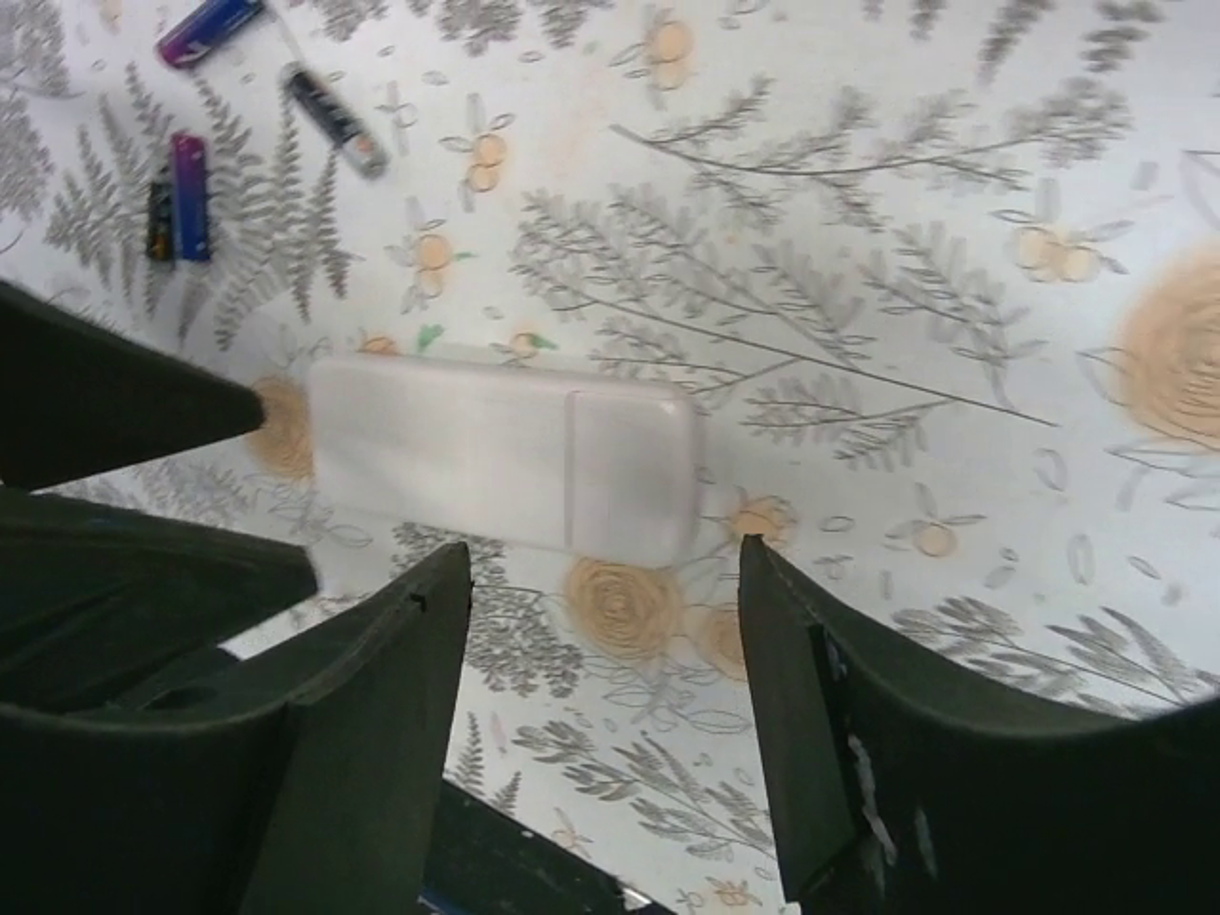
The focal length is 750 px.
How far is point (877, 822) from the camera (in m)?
0.07
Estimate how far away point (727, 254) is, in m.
0.20
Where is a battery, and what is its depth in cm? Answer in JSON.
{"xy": [325, 105], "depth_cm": 23.1}
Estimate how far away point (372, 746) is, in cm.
8.9
